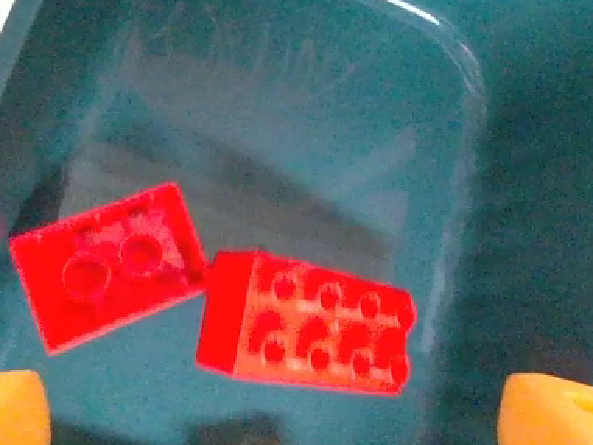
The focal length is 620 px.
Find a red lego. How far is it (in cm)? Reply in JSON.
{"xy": [100, 269], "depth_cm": 16.7}
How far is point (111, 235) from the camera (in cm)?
16.9
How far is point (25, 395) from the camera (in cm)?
8.6
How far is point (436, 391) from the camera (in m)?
0.205
